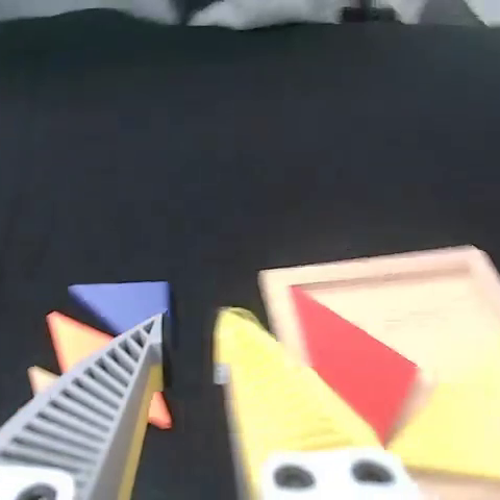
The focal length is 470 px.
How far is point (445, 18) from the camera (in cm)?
38.6
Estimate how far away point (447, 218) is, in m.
0.269
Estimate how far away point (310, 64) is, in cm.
34.1
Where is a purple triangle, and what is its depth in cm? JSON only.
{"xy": [123, 300], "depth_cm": 22.3}
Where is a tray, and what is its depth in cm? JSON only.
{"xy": [358, 276], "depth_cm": 24.3}
